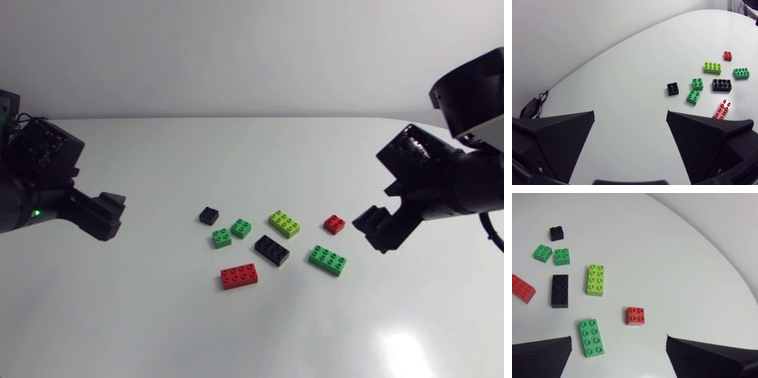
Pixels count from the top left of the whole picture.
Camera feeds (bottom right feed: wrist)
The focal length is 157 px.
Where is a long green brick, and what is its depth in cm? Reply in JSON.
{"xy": [590, 336], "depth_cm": 25.6}
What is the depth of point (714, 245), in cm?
55.3
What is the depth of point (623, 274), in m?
0.350
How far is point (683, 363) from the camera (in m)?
0.085
